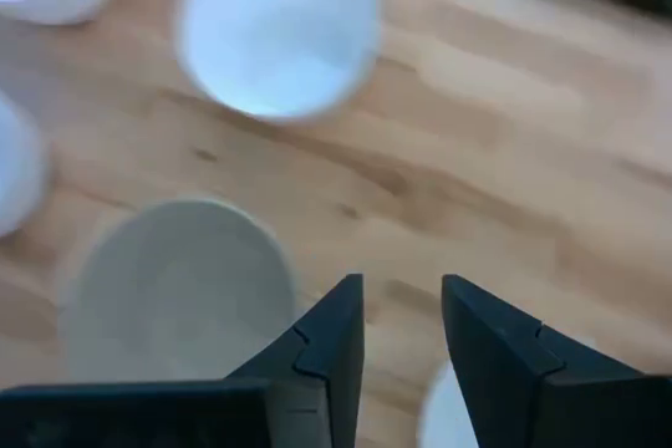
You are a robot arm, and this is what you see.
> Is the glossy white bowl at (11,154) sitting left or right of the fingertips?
Left.
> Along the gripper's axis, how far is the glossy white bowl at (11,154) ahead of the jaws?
9.8 inches along the approach axis.
